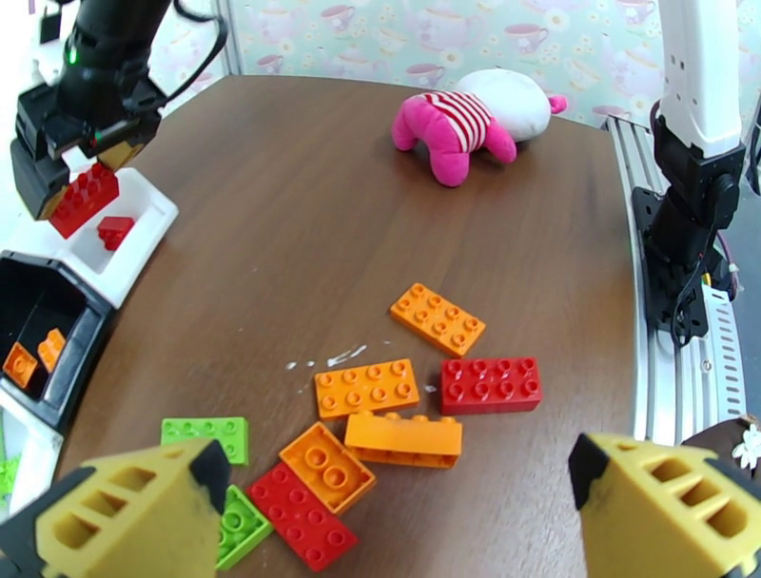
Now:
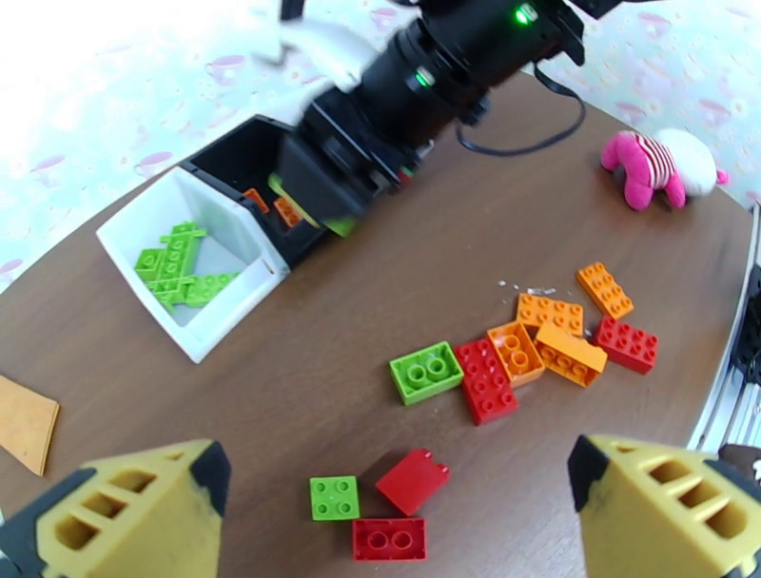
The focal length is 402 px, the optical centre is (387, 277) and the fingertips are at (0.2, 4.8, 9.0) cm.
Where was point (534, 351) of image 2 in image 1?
[351, 459]
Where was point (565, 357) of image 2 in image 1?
[400, 452]
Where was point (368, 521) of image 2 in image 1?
out of view
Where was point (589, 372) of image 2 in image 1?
[443, 456]
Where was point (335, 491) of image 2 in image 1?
out of view
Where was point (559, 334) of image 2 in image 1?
[379, 425]
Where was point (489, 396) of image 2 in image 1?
[311, 542]
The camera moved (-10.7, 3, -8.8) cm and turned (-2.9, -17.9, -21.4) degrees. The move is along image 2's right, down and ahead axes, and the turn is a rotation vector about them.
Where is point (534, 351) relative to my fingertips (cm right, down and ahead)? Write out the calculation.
In image 1: (351, 459)
Lens distortion: too large to triangulate
Depth ≈ 30.1 cm
Right of the camera ≈ 11.7 cm
Down from the camera ≈ 5.9 cm
Offset = (right, down, depth) - fingertips = (11.7, 5.9, 30.1) - (0.2, 4.8, 9.0) = (11.5, 1.1, 21.1) cm
Between the fingers? no
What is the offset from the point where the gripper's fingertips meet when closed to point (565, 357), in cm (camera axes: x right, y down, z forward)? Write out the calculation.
In image 1: (400, 452)
Lens distortion: too large to triangulate
Depth ≈ 29.5 cm
Right of the camera ≈ 14.4 cm
Down from the camera ≈ 6.5 cm
Offset = (right, down, depth) - fingertips = (14.4, 6.5, 29.5) - (0.2, 4.8, 9.0) = (14.2, 1.7, 20.5) cm
Between the fingers? no
